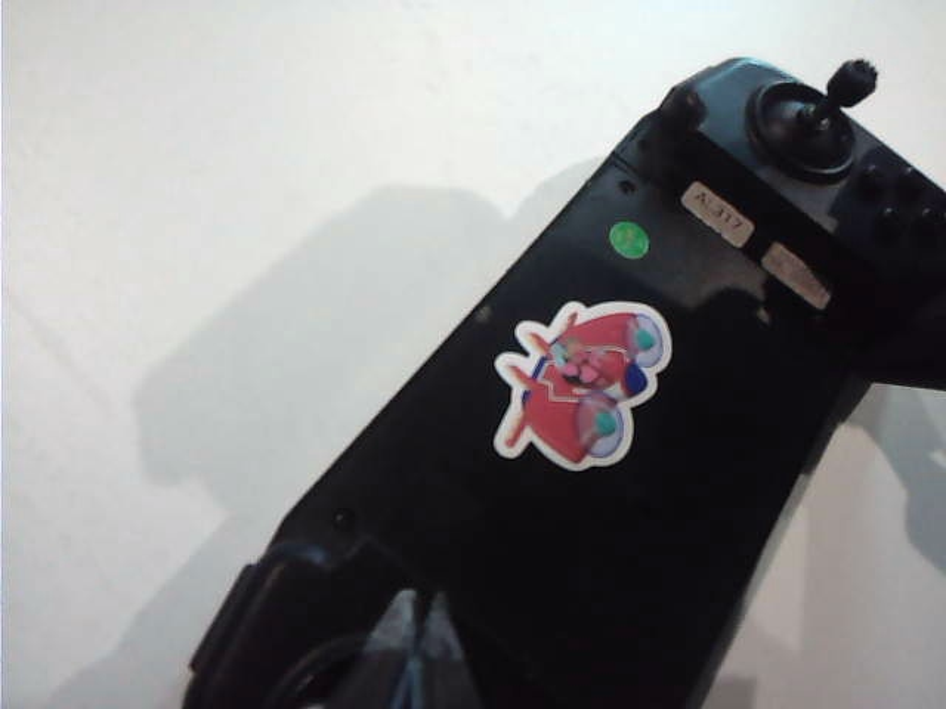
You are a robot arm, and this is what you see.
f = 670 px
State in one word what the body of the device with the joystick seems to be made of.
Plastic
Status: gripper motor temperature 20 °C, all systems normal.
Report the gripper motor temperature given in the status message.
The gripper motor temperature is 20 °C.
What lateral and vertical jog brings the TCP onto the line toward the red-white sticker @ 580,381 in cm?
2.9 right / 0.6 up
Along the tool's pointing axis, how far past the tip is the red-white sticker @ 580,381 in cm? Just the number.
5.6
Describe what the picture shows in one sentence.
A black handheld controller-like device with a joystick, a colourful cartoon sticker, a round green sticker and small labels is seen against a pale background, with the tips of a gripper at the bottom edge.
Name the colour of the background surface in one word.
White
